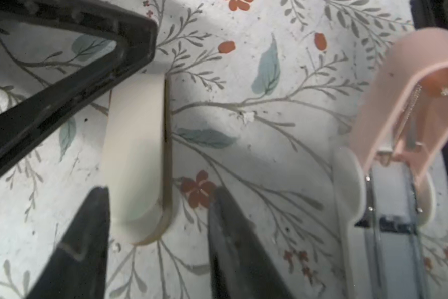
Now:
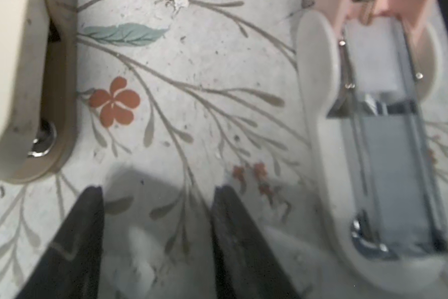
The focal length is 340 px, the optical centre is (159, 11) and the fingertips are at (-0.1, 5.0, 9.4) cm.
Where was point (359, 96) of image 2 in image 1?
[377, 216]
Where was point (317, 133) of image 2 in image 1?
[346, 236]
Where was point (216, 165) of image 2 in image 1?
[272, 248]
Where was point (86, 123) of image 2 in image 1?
[179, 204]
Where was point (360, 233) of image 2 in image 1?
out of view
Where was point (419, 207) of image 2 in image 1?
out of view
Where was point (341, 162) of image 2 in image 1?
[363, 259]
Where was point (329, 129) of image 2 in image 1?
[356, 235]
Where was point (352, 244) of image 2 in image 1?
out of view
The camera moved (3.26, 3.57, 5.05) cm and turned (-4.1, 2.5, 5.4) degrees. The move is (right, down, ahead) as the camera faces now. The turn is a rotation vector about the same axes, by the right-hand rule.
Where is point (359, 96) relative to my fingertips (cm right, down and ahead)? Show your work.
Same point in image 1: (377, 216)
Lens distortion: small, but non-square pixels can throw off triangulation
Depth: about 8.8 cm
Right of the camera = (x - centre x) * depth / focal length = (359 - 159) * 8.8 / 340 = 5.2 cm
Down from the camera = (y - centre y) * depth / focal length = (96 - 11) * 8.8 / 340 = 2.2 cm
From the fingertips = (right, down, depth) - fingertips = (5.2, 2.2, 8.8) - (-0.1, 5.0, 9.4) = (5.3, -2.8, -0.6) cm
Is that point where the fingertips would close? no
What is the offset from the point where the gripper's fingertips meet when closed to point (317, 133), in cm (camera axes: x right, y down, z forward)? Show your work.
Same point in image 1: (346, 236)
Lens distortion: small, but non-square pixels can throw off triangulation
Depth: about 9.6 cm
Right of the camera: about 4.5 cm
Down from the camera: about 3.2 cm
From the fingertips = (right, down, depth) - fingertips = (4.5, 3.2, 9.6) - (-0.1, 5.0, 9.4) = (4.6, -1.8, 0.2) cm
Is that point where the fingertips would close? maybe
